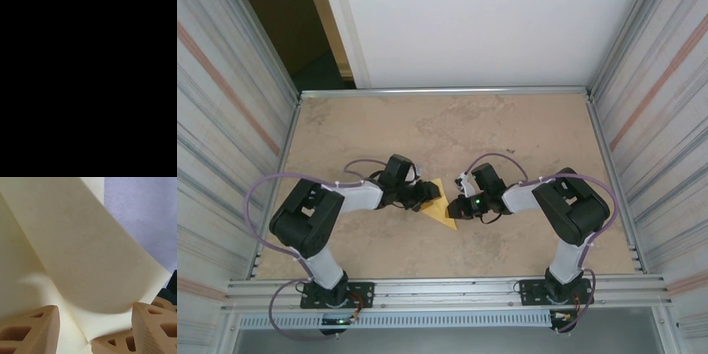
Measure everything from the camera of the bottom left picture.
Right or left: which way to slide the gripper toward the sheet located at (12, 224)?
left

